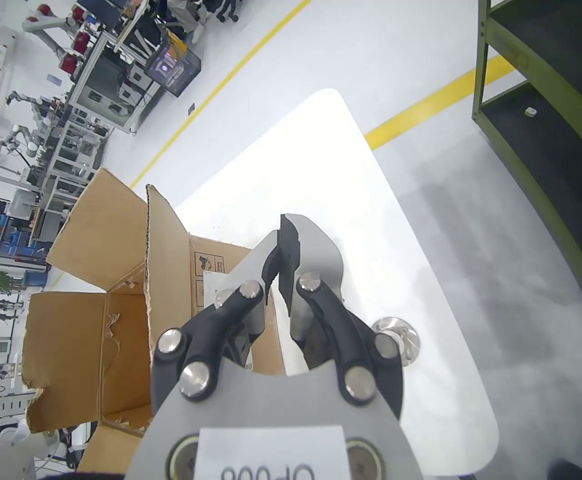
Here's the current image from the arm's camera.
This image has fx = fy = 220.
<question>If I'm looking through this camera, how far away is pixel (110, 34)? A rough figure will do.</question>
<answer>209 cm</answer>
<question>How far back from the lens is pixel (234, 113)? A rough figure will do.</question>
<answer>173 cm</answer>
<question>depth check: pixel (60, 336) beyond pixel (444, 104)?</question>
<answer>no</answer>
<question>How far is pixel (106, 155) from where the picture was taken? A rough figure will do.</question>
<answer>391 cm</answer>
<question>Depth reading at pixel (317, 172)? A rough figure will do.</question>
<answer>38 cm</answer>
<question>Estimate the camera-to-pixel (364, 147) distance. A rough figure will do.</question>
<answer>34 cm</answer>
